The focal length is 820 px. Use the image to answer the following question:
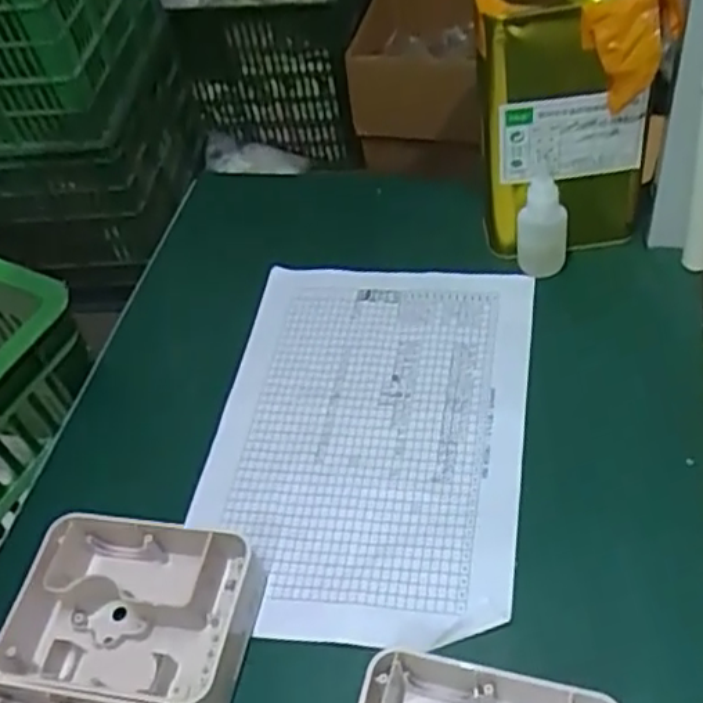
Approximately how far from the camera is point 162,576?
1.694 ft

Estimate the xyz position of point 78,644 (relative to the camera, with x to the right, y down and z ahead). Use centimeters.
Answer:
(-15.7, 16.9, 48.2)

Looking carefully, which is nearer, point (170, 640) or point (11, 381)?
point (170, 640)

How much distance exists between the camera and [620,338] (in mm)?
572

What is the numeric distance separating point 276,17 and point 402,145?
41.7cm

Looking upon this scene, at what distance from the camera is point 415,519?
50.9cm

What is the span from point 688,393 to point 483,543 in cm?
18.4

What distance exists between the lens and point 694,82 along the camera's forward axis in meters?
0.494

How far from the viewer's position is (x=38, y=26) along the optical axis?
4.271 ft

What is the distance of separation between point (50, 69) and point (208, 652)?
1.176 meters

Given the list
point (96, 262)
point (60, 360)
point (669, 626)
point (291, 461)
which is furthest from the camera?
point (96, 262)

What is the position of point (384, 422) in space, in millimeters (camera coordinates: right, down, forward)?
(22, 48, 556)

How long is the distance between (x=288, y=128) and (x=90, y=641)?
57.59 inches

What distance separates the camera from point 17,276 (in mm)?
606

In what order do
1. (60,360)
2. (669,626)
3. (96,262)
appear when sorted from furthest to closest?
(96,262), (60,360), (669,626)

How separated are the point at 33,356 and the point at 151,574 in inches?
6.86

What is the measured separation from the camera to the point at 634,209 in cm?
60.5

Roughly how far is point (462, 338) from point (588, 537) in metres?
0.170

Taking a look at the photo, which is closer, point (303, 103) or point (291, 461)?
point (291, 461)

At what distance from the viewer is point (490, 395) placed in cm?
55.3

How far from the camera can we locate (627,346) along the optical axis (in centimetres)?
56.9

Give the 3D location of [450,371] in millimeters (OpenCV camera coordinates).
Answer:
(70, 14, 572)

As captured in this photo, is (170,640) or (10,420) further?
(10,420)
